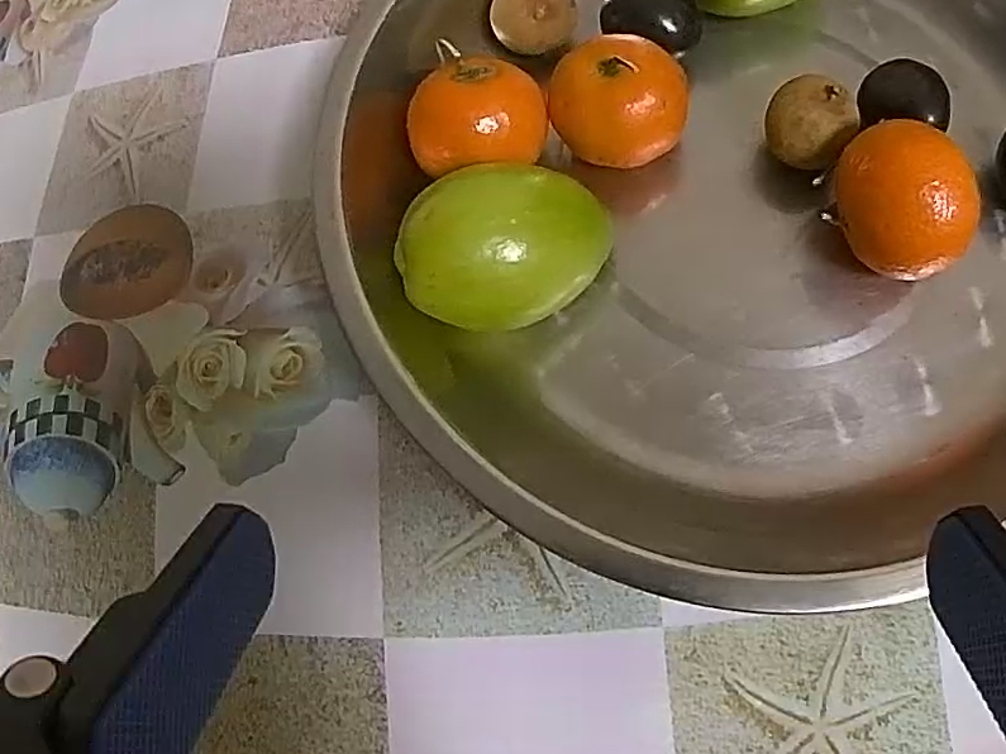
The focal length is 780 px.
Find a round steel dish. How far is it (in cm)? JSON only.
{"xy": [749, 423], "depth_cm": 18.5}
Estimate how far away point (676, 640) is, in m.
0.164
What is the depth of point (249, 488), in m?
0.181
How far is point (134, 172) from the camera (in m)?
0.221
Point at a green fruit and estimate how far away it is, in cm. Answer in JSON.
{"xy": [496, 246], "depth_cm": 16.8}
